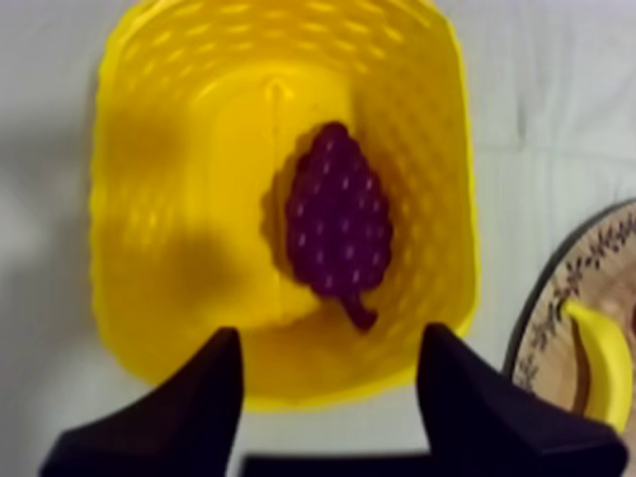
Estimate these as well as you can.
**Question:** Tell me if point 531,185 is farther away than the yellow basket @ 146,344. Answer yes or no.
**Answer:** yes

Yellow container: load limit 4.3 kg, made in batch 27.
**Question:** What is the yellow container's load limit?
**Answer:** The yellow container's load limit is 4.3 kg.

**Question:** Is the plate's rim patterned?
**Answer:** Yes, the plate's rim has a dark pattern on it.

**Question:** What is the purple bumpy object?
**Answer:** It is a toy bunch of grapes.

**Question:** Give me the depth of point 570,268. (Unit: mm)
**Answer:** Its depth is about 350mm.

**Question:** From the viewpoint of this shot, is point 246,169 under 200mm away? Answer yes or no.
**Answer:** no

**Question:** Depth estimate for point 246,261, please. (Unit: mm)
**Answer:** Approximately 337mm.

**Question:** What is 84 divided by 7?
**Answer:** 84 divided by 7 is 12.

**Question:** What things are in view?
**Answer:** Yellow basket, toy grapes, toy banana, patterned plate, black gripper fingers

